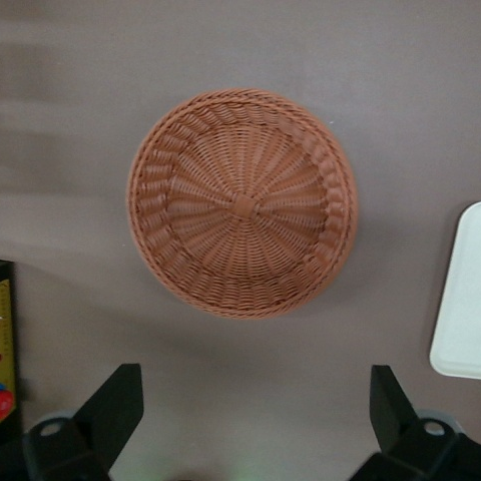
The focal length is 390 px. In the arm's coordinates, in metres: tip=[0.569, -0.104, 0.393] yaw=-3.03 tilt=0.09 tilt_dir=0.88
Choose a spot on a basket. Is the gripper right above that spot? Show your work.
Basket: pixel (243, 199)
Where the gripper would land: (295, 221)
Error right in the image ≈ -0.071 m
Error up in the image ≈ 0.029 m
Image right, in the arm's axes = (cos(yaw), sin(yaw)) = (cos(-3.03), sin(-3.03)) = (-0.994, -0.111)
Image up, in the arm's axes = (-sin(yaw), cos(yaw)) = (0.111, -0.994)
Move = error right × image right + error up × image up = -0.071 × (-0.994, -0.111) + 0.029 × (0.111, -0.994) = (0.074, -0.021) m
Goal = tip + move = (0.569, -0.104) + (0.074, -0.021) = (0.643, -0.125) m
Length of the move = √(0.074² + (-0.021)²) = 0.077 m
Lined up (within 0.02 m)? 0.077 ≥ 0.02, so no
